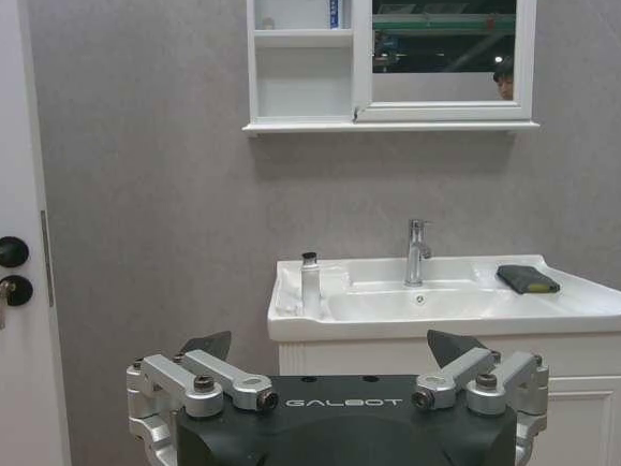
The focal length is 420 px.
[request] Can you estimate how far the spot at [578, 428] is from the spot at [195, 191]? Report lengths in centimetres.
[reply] roughly 110.9 cm
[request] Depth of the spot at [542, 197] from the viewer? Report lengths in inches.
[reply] Maybe 50.3 in.
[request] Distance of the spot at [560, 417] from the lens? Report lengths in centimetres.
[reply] 86.4 cm from the camera.
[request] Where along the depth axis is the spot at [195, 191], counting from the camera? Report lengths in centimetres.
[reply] It's 124.7 cm away.
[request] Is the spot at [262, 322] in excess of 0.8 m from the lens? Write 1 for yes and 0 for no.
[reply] 1
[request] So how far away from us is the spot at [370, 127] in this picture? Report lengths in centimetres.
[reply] Looks like 112.5 cm.
